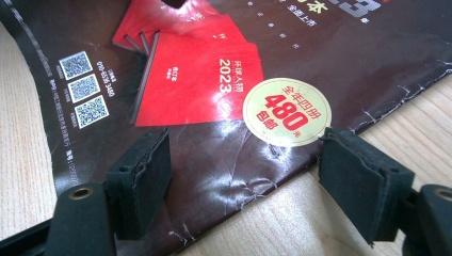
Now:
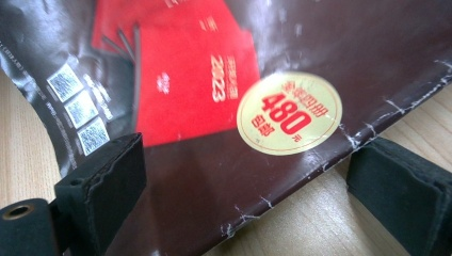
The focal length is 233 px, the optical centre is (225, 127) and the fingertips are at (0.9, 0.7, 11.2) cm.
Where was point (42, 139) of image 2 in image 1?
[30, 105]
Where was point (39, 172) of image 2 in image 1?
[27, 136]
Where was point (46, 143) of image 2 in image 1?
[35, 109]
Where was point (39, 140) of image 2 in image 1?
[28, 106]
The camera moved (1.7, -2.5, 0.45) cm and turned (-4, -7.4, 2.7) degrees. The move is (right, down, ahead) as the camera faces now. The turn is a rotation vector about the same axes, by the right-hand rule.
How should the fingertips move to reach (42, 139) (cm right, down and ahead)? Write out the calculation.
Same point in image 1: (30, 105)
Lens distortion: small
With the camera's turn undone = (30, 105) rotated by (4, 7.4, -2.7) degrees = (74, 99)
Shift in y = 99 - 139 = -40 px
Pixels from centre = 99 - 127 = -28 px
Depth = (focal length · move down - pixels from centre · move ahead) / shift = (233 · (-2.5) - (-28) · 0.45) / (-40) = (-582.5 - (-12.6)) / (-40) = -569.9 / (-40) = 14.2 cm
Right of the camera ≈ -11.3 cm
Down from the camera ≈ 0.7 cm
From the fingertips = (right, down, depth) - fingertips = (-11.3, 0.7, 14.2) - (0.9, 0.7, 11.2) = (-12.2, 0.0, 3.0) cm
Between the fingers? no
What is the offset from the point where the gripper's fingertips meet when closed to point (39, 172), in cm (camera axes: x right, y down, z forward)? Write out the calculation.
Same point in image 1: (27, 136)
Lens distortion: small
With the camera's turn undone = (27, 136) rotated by (4, 7.4, -2.7) degrees = (74, 127)
Shift in y = 127 - 172 = -45 px
Pixels from centre = 127 - 127 = 0 px
Depth = (focal length · move down - pixels from centre · move ahead) / shift = (233 · (-2.5) - 0 · 0.45) / (-45) = (-582.5 - 0) / (-45) = -582.5 / (-45) = 12.9 cm
Right of the camera = (x - centre x) · depth / focal length = (39 - 225) · 12.9 / 233 = -10.3 cm
Down from the camera = (y - centre y) · depth / focal length = (172 - 127) · 12.9 / 233 = 2.5 cm
From the fingertips = (right, down, depth) - fingertips = (-10.3, 2.5, 12.9) - (0.9, 0.7, 11.2) = (-11.2, 1.8, 1.7) cm
Between the fingers? no
